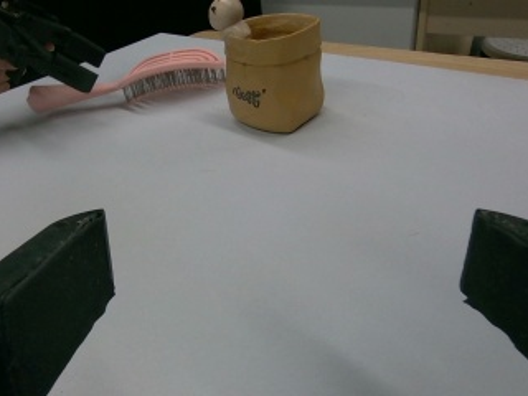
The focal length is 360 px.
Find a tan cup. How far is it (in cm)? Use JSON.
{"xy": [274, 78], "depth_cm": 26.8}
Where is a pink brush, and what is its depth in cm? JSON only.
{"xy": [188, 68], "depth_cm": 38.7}
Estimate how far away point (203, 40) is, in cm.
58.0
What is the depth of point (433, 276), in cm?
17.0
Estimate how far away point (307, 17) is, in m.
0.286
